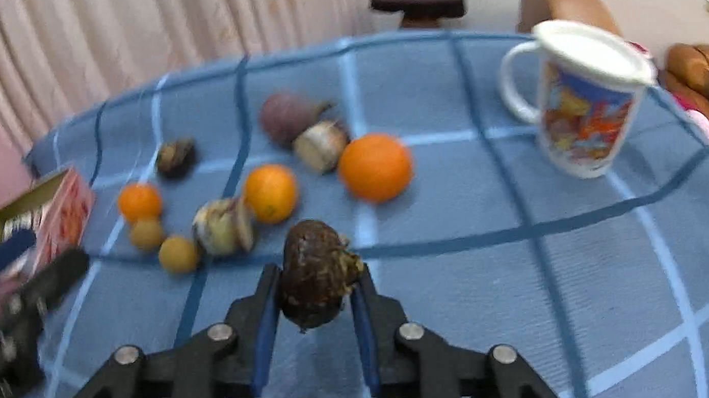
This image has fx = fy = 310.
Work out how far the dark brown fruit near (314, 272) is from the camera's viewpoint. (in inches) 3.9 in
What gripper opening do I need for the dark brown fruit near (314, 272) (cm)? 2.5 cm
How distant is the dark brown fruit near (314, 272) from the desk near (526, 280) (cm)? 12.2 cm
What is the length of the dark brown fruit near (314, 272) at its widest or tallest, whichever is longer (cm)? 3.6 cm
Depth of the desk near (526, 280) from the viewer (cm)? 13.6 cm
